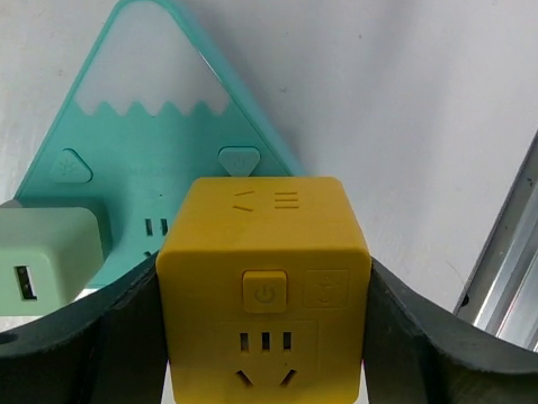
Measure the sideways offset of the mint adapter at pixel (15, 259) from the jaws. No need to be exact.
Just about 80 mm to the left.
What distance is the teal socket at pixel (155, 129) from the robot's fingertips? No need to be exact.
It's 68 mm.
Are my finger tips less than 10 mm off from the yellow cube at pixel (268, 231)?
No
